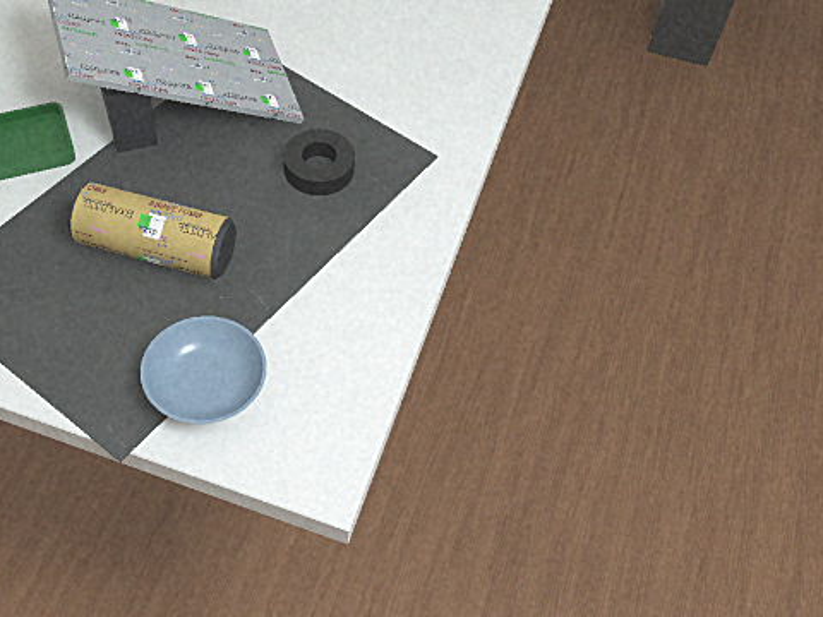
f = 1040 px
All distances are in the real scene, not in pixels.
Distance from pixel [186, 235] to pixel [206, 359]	103 millimetres
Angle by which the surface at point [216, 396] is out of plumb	89°
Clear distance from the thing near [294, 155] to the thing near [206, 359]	166 millimetres
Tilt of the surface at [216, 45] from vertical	62°
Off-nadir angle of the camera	35°
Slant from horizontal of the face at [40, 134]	0°
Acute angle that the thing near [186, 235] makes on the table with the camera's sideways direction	15°
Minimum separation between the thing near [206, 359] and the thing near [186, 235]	41 millimetres
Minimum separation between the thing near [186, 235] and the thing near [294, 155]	84 millimetres
